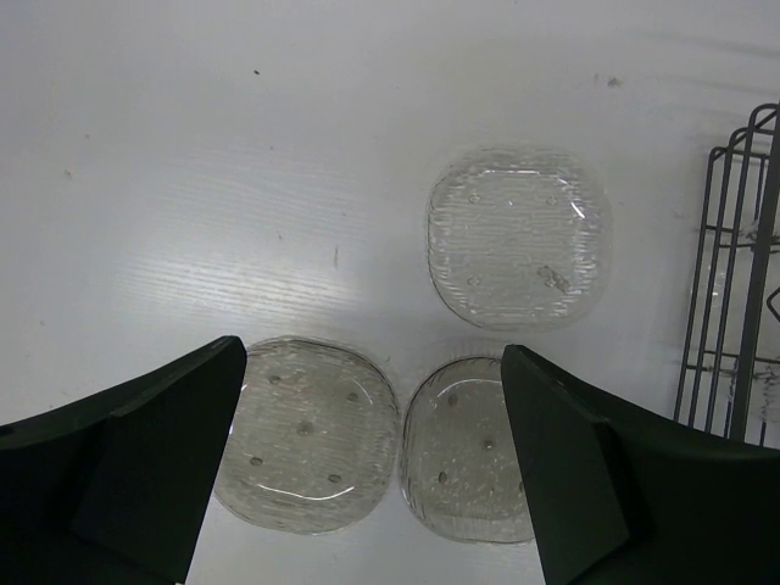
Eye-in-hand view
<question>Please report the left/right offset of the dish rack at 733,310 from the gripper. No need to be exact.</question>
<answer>Right by 0.28 metres</answer>
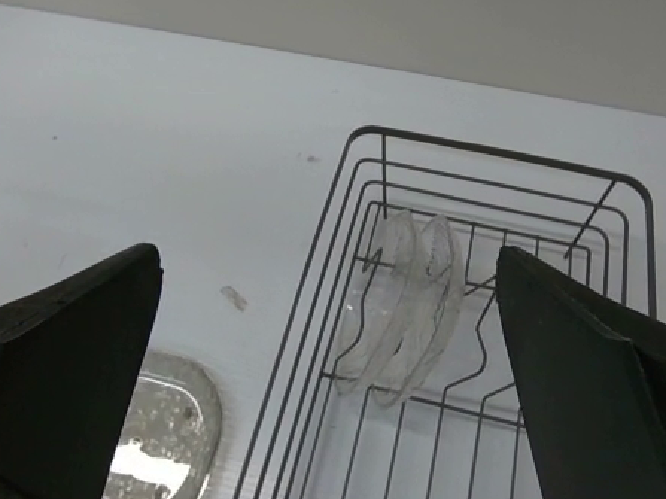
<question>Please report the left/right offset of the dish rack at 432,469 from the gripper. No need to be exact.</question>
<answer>Right by 0.07 metres</answer>
